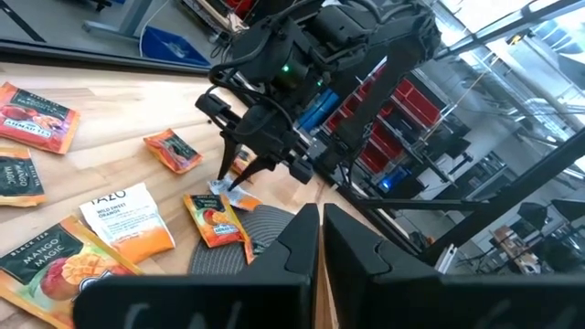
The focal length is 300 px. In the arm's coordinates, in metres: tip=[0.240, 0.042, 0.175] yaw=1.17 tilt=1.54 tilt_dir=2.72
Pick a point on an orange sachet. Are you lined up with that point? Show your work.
Orange sachet: at (167, 146)
Where the gripper would land if it went straight down: below the image
Offset right in the image ≈ -0.096 m
Offset up in the image ≈ 0.286 m
Image right, in the arm's axes = (cos(yaw), sin(yaw)) = (cos(1.17), sin(1.17)) = (0.390, 0.921)
Image up, in the arm's axes = (-sin(yaw), cos(yaw)) = (-0.921, 0.390)
Move = offset right × image right + offset up × image up = -0.096 × (0.390, 0.921) + 0.286 × (-0.921, 0.390) = (-0.301, 0.023) m
New position = tip + move = (0.240, 0.042) + (-0.301, 0.023) = (-0.061, 0.065) m
Length of the move = √((-0.301)² + 0.023²) = 0.302 m
Lined up (within 0.02 m)? 0.302 ≥ 0.02, so no
